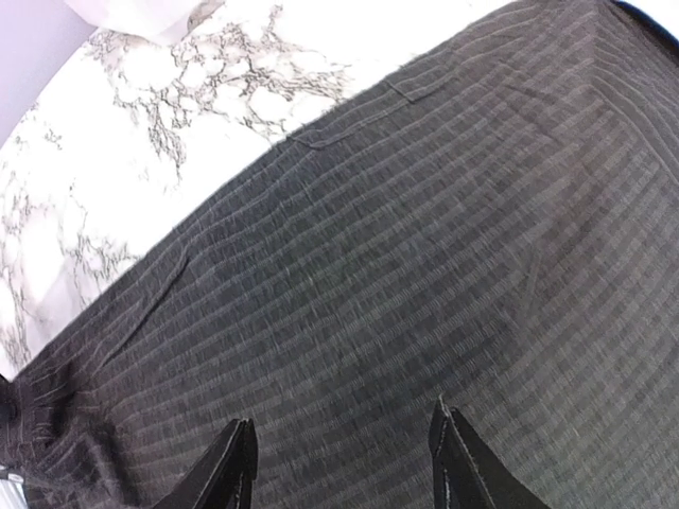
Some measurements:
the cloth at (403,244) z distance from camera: 18 centimetres
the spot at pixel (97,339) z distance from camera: 21 centimetres
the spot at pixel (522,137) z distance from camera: 19 centimetres
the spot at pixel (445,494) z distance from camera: 8 centimetres
